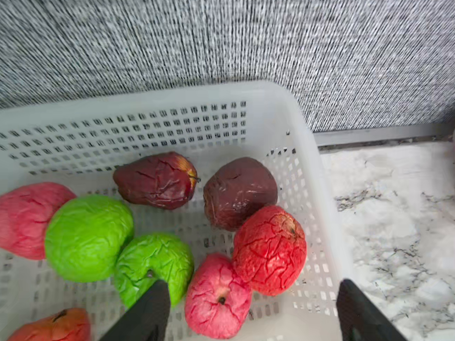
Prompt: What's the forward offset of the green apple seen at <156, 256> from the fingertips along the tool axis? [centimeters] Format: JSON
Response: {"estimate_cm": 8.1}

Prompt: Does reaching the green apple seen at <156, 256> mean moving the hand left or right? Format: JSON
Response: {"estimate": "left"}

